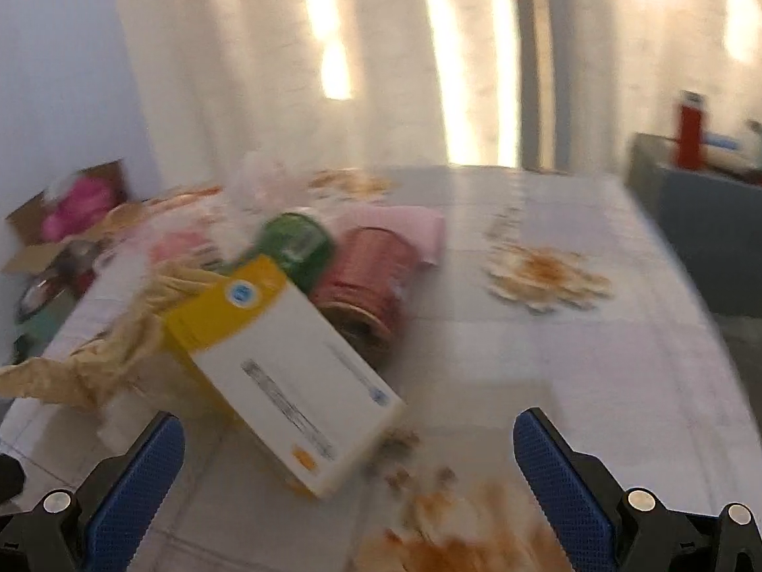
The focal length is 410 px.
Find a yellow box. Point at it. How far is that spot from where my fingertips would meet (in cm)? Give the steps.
Where the fingertips would meet: at (353, 417), depth ≈ 12.9 cm
Yellow box: at (284, 379), depth ≈ 18.1 cm
Ahead = object depth − fingertip depth = 18.1 − 12.9 = 5.2 cm
Right of the fingertips ≈ -3.1 cm
Down from the fingertips ≈ -0.3 cm
Total distance = √(ahead² + right² + down²) = √(5.2² + (-3.1)² + (-0.3)²) = 6.1 cm
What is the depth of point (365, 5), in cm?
85.8
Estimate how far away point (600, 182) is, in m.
0.43
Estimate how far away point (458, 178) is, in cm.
49.3
